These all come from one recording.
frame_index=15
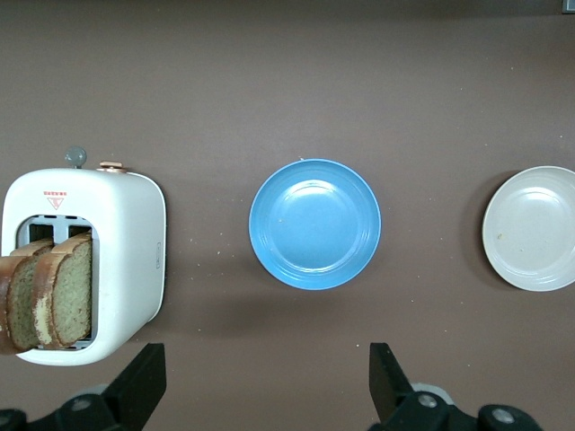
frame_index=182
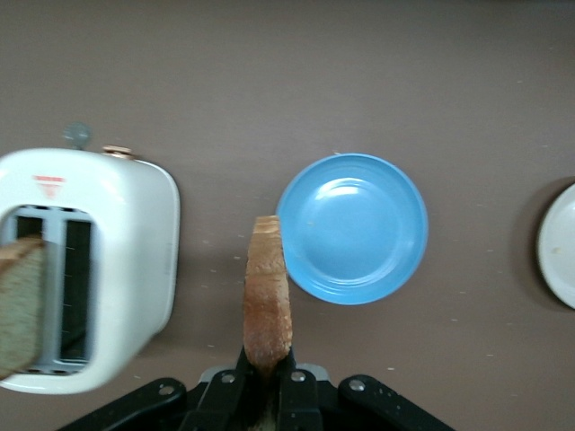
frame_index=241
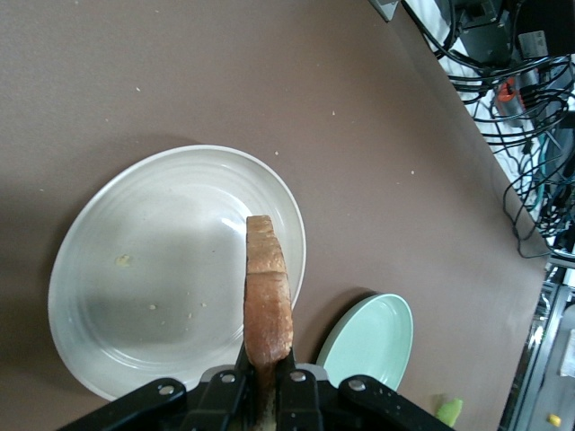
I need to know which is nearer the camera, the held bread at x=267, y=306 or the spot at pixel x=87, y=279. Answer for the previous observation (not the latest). held bread at x=267, y=306
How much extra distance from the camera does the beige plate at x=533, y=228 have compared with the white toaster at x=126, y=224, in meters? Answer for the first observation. 0.162
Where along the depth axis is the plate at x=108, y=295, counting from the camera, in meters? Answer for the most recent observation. 0.238
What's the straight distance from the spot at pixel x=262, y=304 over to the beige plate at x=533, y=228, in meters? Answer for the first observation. 0.457
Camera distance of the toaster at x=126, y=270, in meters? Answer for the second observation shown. 0.313
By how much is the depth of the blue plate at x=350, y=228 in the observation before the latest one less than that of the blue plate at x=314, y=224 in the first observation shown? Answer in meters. 0.071
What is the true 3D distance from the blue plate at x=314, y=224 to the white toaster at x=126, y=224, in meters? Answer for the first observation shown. 0.268
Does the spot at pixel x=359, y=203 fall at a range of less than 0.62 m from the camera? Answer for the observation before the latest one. yes
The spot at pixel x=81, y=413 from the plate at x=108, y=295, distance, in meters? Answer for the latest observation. 0.090
